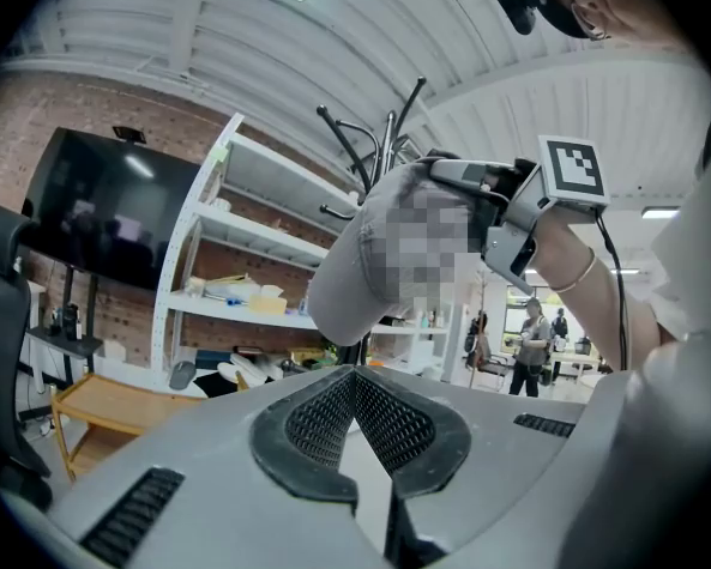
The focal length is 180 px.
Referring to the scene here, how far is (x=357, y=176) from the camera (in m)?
1.891

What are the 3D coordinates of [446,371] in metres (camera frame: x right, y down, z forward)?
(1.597, 1.544, 2.847)

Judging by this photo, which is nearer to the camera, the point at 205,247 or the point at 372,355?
the point at 205,247

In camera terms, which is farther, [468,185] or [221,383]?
[221,383]

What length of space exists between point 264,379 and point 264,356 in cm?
32.8

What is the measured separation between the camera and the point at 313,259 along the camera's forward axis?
1330 millimetres

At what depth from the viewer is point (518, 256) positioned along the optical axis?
14.4 cm

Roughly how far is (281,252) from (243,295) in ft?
1.518

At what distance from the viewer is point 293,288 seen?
1.587m

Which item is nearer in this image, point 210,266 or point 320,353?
point 210,266

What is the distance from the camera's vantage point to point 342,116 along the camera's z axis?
137.5 cm

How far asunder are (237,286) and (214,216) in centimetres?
42.7

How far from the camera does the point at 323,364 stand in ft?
4.152

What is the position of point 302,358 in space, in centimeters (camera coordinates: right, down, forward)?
(-41.0, 58.8, 134.0)

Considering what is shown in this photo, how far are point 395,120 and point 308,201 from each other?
983 mm

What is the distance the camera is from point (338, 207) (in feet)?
4.159

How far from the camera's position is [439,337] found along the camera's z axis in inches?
103.59
